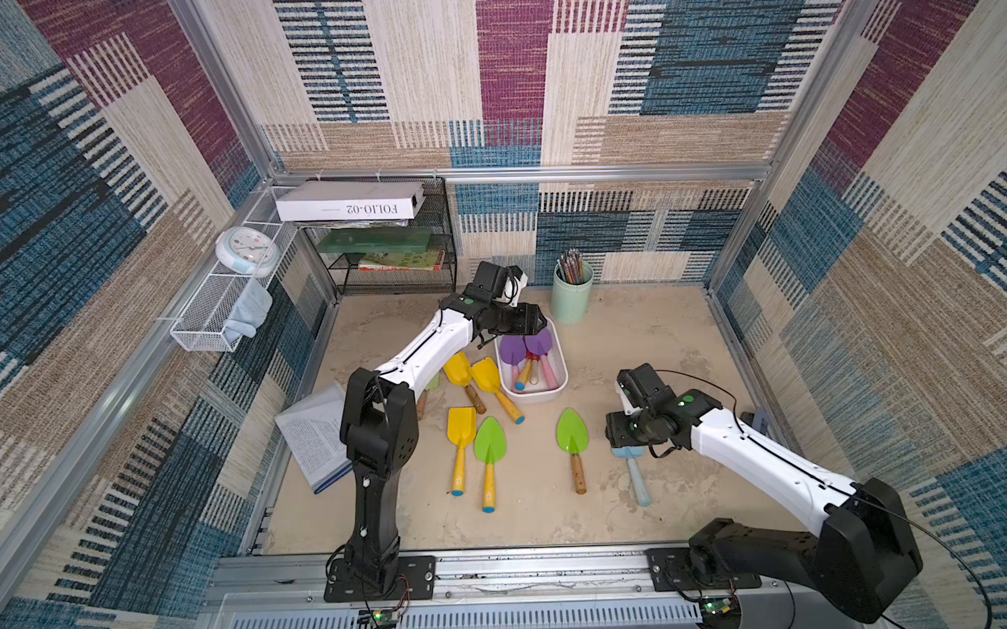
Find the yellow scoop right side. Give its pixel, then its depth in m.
(520, 385), 0.957 m
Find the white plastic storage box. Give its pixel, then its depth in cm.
(560, 372), 100.5 cm
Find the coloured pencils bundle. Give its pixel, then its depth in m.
(570, 263), 1.047 m
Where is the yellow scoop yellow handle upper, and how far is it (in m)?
(486, 375), 1.028 m
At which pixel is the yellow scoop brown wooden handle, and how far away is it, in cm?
(457, 368), 104.0 cm
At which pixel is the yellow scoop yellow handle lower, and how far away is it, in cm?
(461, 423), 93.4 cm
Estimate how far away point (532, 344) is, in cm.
106.4
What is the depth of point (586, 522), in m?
0.81
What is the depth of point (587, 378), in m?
1.04
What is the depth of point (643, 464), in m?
0.89
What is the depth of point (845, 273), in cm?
78.1
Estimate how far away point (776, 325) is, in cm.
99.3
